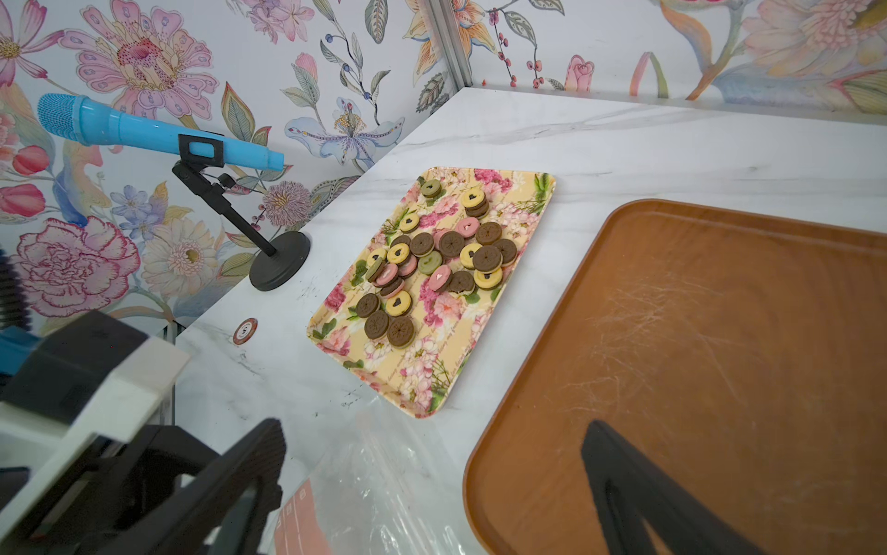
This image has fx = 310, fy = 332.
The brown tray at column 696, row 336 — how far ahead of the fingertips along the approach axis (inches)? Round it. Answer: 5 inches
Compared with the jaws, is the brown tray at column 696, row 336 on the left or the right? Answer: Right
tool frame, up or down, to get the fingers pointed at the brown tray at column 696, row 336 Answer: Down
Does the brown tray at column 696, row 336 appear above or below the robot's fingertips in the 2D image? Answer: Above
